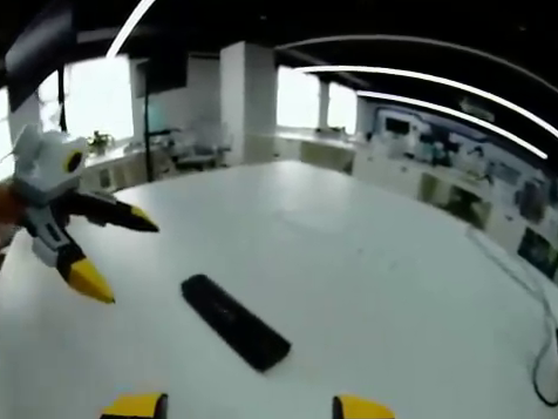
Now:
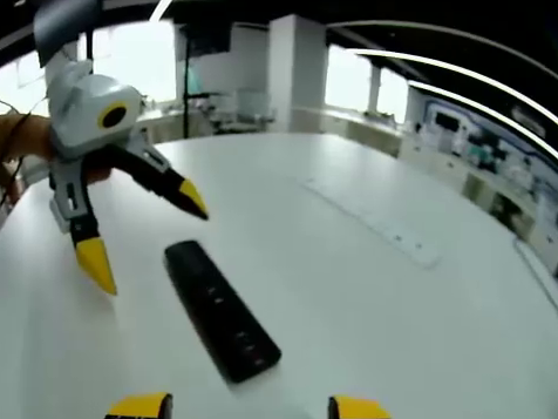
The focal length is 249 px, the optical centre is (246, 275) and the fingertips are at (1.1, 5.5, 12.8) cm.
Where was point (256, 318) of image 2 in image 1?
[263, 323]
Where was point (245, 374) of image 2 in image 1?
[266, 363]
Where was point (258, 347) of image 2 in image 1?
[270, 342]
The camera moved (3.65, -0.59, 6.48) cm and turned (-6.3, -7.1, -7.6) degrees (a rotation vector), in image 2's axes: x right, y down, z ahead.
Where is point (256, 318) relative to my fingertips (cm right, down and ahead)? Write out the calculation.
Match in image 1: (263, 323)
Lens distortion: small
Corrected for the turn = (263, 323) rotated by (6.3, 7.1, 7.6) degrees = (289, 299)
Parallax in x = 289 − 256 = 33 px
Pixels from centre = 289 − 246 = 43 px
Depth = (focal length × move right − pixels from centre × move ahead) ÷ parallax = (249 × 3.65 − 43 × 6.48) ÷ 33 = (908.85 − 278.64) ÷ 33 = 630.21 ÷ 33 = 19.1 cm
Right of the camera = (x − centre x) × depth ÷ focal length = (256 − 246) × 19.1 ÷ 249 = 0.8 cm
Down from the camera = (y − centre y) × depth ÷ focal length = (318 − 275) × 19.1 ÷ 249 = 3.3 cm
From the fingertips = (right, down, depth) − fingertips = (0.8, 3.3, 19.1) − (1.1, 5.5, 12.8) = (-0.3, -2.2, 6.3) cm
If I closed now, would that point be between the fingertips? no
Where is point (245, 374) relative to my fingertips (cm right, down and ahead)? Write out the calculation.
Match in image 1: (266, 363)
Lens distortion: small
Corrected for the turn = (266, 363) rotated by (6.3, 7.1, 7.6) degrees = (286, 338)
Parallax in x = 286 − 245 = 41 px
Pixels from centre = 286 − 246 = 40 px
Depth = (focal length × move right − pixels from centre × move ahead) ÷ parallax = (249 × 3.65 − 40 × 6.48) ÷ 41 = (908.85 − 259.2) ÷ 41 = 649.65 ÷ 41 = 15.8 cm
Right of the camera ≈ -0.1 cm
Down from the camera ≈ 6.7 cm
From the fingertips = (right, down, depth) − fingertips = (-0.1, 6.7, 15.8) − (1.1, 5.5, 12.8) = (-1.2, 1.2, 3.0) cm
If I closed now, would that point be between the fingertips? no
